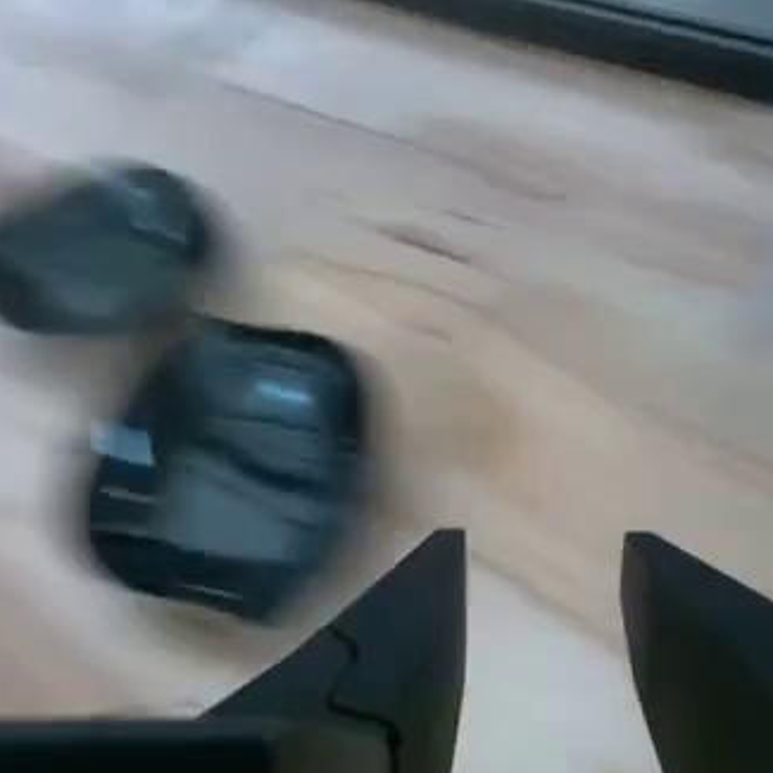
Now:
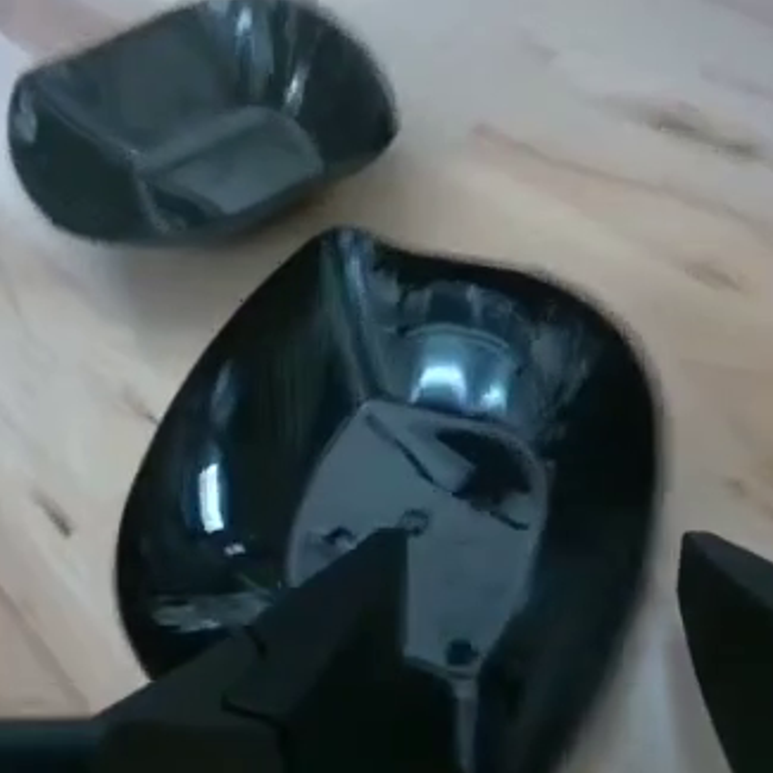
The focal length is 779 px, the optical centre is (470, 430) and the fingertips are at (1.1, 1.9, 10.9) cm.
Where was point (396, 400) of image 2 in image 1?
[235, 415]
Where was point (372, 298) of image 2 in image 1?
[216, 352]
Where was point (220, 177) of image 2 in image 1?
[114, 288]
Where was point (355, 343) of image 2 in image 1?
[211, 383]
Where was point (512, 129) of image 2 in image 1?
[309, 246]
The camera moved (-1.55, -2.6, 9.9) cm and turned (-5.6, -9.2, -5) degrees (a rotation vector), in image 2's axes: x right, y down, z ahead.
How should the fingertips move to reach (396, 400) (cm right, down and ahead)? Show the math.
Same point in image 1: (235, 415)
Lens distortion: small
Without the rotation = (235, 415) rotated by (5.6, 9.2, 5) degrees = (370, 326)
Shift in y = 326 - 400 = -74 px
Pixels from centre = 326 - 430 = -104 px
Depth = (focal length * move down - pixels from centre * move ahead) / shift = (779 * (-2.6) - (-104) * 9.9) / (-74) = (-2025.4 - (-1029.6)) / (-74) = -995.8 / (-74) = 13.5 cm
Right of the camera = (x - centre x) * depth / focal length = (396 - 470) * 13.5 / 779 = -1.3 cm
Down from the camera = (y - centre y) * depth / focal length = (400 - 430) * 13.5 / 779 = -0.5 cm
From the fingertips = (right, down, depth) - fingertips = (-1.3, -0.5, 13.5) - (1.1, 1.9, 10.9) = (-2.4, -2.4, 2.6) cm
If I closed now, would that point be between the fingertips? no
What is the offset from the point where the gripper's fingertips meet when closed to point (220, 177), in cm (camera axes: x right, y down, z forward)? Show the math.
Same point in image 1: (114, 288)
Lens distortion: small
Without the rotation = (114, 288) rotated by (5.6, 9.2, 5) degrees = (266, 194)
Shift in x = 266 - 220 = 46 px
Pixels from centre = 266 - 470 = -204 px
Depth = (focal length * move right - pixels from centre * move ahead) / shift = (779 * (-1.55) - (-204) * 9.9) / 46 = (-1207.45 - (-2019.6)) / 46 = 812.15 / 46 = 17.7 cm
Right of the camera = (x - centre x) * depth / focal length = (220 - 470) * 17.7 / 779 = -5.7 cm
Down from the camera = (y - centre y) * depth / focal length = (177 - 430) * 17.7 / 779 = -5.7 cm
From the fingertips = (right, down, depth) - fingertips = (-5.7, -5.7, 17.7) - (1.1, 1.9, 10.9) = (-6.8, -7.6, 6.8) cm
If I closed now, would that point be between the fingertips? no
